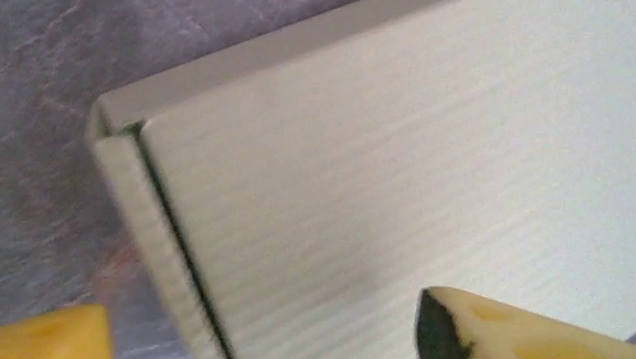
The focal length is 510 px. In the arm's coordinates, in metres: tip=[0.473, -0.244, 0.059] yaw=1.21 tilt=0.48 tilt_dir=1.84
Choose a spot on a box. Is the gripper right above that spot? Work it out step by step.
Box: at (416, 190)
Where the gripper would land: (262, 314)
Offset right in the image ≈ 0.031 m
Offset up in the image ≈ 0.021 m
Image right, in the arm's axes = (cos(yaw), sin(yaw)) = (cos(1.21), sin(1.21)) = (0.353, 0.936)
Image up, in the arm's axes = (-sin(yaw), cos(yaw)) = (-0.936, 0.353)
Move = offset right × image right + offset up × image up = 0.031 × (0.353, 0.936) + 0.021 × (-0.936, 0.353) = (-0.009, 0.036) m
New position = tip + move = (0.473, -0.244) + (-0.009, 0.036) = (0.464, -0.208) m
Length of the move = √((-0.009)² + 0.036²) = 0.037 m
Lined up (within 0.02 m)? 0.037 ≥ 0.02, so no
